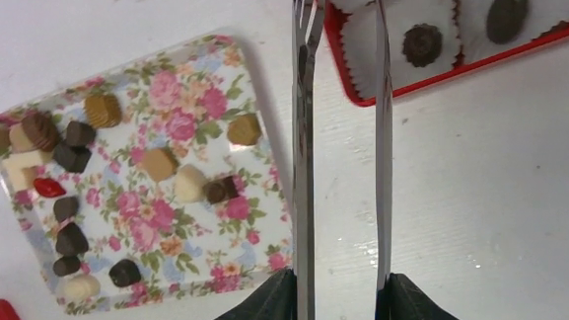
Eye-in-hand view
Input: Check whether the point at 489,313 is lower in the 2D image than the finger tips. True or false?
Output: True.
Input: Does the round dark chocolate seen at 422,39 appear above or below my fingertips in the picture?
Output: Above.
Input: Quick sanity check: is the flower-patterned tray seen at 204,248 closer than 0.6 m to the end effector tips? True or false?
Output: True.
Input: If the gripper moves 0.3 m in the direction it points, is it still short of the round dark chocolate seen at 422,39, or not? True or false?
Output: False.
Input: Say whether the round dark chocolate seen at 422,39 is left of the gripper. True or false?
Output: False.
